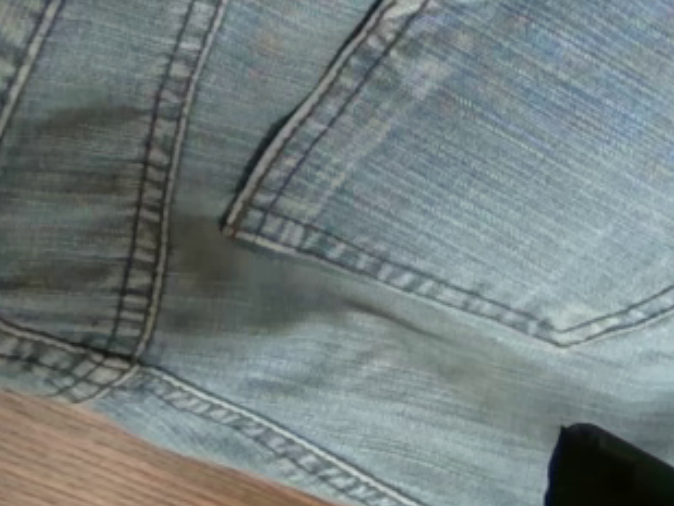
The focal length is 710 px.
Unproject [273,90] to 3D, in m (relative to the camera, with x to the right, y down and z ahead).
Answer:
(-0.017, -0.043, 0.183)

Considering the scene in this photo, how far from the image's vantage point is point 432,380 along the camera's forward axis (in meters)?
0.232

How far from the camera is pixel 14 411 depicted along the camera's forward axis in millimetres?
202

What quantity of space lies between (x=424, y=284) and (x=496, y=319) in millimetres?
28

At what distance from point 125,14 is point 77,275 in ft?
0.234

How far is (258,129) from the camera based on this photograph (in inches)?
7.35

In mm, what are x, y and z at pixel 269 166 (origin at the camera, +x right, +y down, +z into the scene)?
(-19, -23, 191)

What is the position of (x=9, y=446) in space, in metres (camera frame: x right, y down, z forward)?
(-0.099, 0.059, 0.206)

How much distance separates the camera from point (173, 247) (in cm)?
19.3

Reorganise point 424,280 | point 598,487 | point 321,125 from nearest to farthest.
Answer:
point 598,487, point 321,125, point 424,280

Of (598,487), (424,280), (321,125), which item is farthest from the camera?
(424,280)

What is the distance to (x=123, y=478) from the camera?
0.222m

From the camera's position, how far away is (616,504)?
8.9cm

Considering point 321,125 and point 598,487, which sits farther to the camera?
point 321,125

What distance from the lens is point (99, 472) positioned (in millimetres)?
218

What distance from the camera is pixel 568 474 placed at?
0.100m

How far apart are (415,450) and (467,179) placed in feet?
0.296

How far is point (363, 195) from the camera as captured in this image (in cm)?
20.0

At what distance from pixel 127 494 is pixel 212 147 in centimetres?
11.7

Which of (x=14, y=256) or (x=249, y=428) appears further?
(x=249, y=428)

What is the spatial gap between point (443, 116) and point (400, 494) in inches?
4.95

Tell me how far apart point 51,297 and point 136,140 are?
1.96 inches

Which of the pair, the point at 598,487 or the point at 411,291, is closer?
the point at 598,487
